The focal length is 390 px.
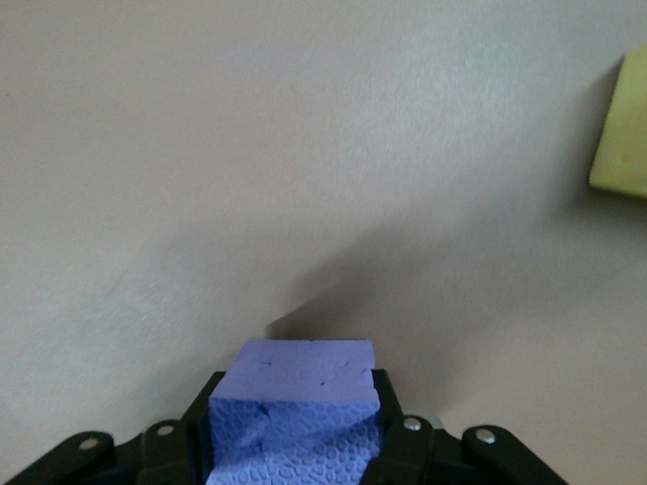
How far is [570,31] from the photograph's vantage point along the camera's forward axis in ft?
0.56

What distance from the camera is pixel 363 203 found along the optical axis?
186 mm

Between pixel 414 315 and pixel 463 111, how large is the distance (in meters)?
0.10

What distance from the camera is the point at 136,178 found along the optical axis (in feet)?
0.63

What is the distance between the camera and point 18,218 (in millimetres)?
198

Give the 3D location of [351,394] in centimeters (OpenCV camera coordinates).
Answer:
(0.8, 5.0, 13.0)

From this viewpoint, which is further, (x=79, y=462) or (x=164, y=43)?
(x=164, y=43)

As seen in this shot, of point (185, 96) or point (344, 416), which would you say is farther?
point (185, 96)

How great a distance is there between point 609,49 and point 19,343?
321mm

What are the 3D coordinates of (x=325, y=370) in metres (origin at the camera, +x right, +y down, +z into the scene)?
(0.000, 0.048, 0.149)

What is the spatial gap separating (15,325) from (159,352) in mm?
79

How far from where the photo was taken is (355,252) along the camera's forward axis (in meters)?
0.19

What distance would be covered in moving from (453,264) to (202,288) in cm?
12.3

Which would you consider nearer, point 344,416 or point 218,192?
point 344,416

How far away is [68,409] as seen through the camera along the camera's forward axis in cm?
20.8

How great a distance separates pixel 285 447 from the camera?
0.411 ft

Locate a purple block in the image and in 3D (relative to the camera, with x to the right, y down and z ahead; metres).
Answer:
(298, 408), at (-0.009, 0.053, 0.125)

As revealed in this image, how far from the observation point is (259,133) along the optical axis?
0.18 meters
